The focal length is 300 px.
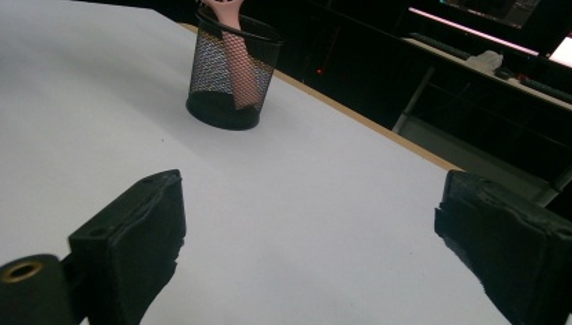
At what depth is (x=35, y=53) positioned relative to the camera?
0.31 meters

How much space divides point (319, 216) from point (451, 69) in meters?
1.00

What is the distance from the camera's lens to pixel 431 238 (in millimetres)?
265

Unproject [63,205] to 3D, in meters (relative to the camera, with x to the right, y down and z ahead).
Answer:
(-0.132, 0.026, 0.177)

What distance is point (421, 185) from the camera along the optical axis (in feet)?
1.14

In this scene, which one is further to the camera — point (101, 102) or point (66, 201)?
point (101, 102)

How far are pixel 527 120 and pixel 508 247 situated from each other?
5.802 feet

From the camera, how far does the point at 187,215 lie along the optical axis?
7.93 inches

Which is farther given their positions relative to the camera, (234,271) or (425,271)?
(425,271)

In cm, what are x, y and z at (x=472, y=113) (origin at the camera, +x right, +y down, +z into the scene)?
(96.4, -25.3, 153.7)

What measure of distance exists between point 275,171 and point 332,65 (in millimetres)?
1689

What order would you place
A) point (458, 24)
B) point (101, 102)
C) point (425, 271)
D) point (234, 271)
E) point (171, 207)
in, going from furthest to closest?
point (458, 24) > point (101, 102) > point (425, 271) > point (234, 271) > point (171, 207)

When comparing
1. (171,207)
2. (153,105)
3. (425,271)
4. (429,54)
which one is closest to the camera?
(171,207)

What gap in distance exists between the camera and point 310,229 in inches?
8.97

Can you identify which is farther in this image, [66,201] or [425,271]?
[425,271]

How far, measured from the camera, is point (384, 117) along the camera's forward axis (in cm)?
170.8

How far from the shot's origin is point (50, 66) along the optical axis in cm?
30.2

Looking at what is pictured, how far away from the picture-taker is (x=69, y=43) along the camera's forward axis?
359mm

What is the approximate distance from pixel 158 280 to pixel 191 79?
265mm

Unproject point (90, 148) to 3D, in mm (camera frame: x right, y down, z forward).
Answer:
(-148, -11, 224)

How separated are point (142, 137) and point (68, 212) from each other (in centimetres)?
9.7

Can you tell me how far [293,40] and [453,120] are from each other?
0.95 m

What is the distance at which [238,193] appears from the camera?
23.6 cm
